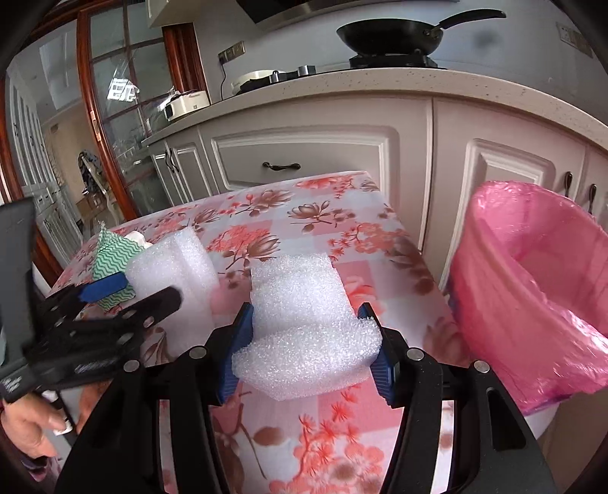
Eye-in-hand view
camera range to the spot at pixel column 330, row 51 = 0.746 m
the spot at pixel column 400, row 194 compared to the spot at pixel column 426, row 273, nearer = the spot at pixel column 426, row 273
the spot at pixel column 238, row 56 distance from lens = 0.989 m
